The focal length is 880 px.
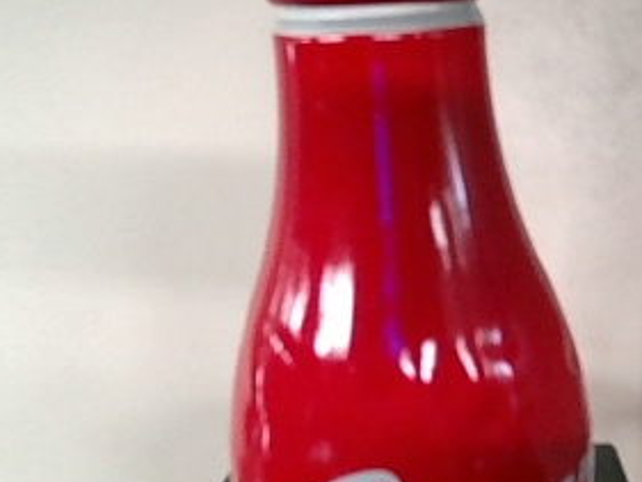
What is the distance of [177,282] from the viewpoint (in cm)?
24.3

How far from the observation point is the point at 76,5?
243 mm

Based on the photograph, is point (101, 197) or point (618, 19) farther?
point (101, 197)

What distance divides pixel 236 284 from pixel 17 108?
80mm

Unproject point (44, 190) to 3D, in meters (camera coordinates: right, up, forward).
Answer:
(-0.074, 0.014, 0.256)

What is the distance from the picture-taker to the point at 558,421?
0.347 feet

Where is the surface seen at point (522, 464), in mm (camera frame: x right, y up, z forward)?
(24, -26, 103)

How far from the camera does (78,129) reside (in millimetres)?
248

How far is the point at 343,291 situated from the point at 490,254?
0.057 feet

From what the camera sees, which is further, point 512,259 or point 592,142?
point 592,142

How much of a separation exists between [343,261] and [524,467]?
32 mm

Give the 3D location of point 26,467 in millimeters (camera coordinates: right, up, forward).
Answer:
(-82, -64, 272)

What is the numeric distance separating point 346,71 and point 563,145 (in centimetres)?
11.1

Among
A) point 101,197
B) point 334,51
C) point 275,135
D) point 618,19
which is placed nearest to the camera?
point 334,51

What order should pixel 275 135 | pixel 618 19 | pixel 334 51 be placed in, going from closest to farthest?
pixel 334 51, pixel 618 19, pixel 275 135

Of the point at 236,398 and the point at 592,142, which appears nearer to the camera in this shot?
the point at 236,398

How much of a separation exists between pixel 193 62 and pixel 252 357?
13.5cm

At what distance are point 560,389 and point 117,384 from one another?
0.563ft

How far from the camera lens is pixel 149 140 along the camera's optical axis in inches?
9.44

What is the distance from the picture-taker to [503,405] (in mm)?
101

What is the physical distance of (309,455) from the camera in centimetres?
10.5

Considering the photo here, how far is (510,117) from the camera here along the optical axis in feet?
0.655

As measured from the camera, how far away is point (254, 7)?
0.222m
